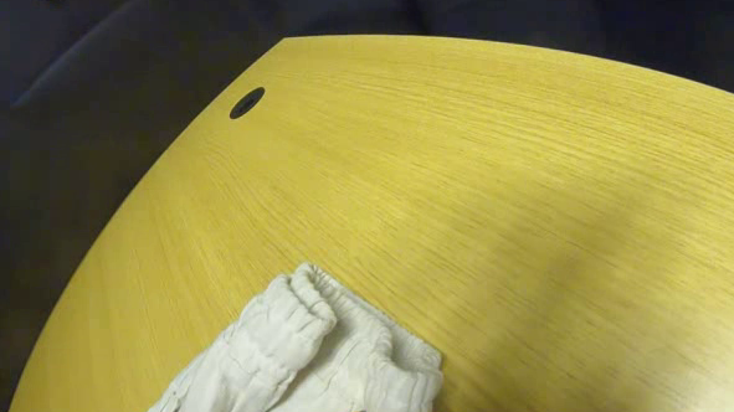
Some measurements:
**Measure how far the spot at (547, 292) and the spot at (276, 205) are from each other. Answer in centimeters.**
19.7 centimeters

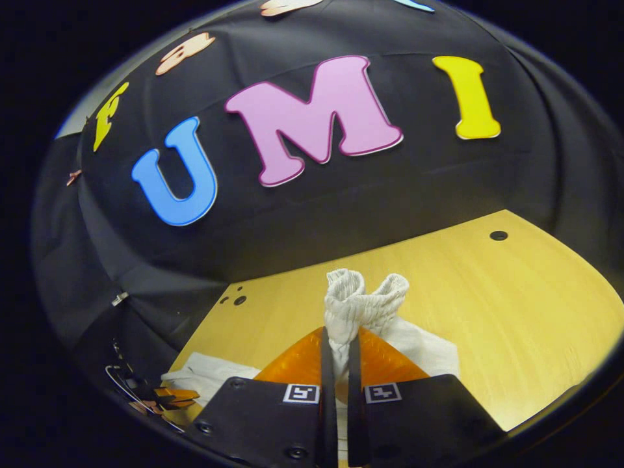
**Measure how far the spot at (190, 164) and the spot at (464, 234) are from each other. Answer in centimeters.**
80.8 centimeters

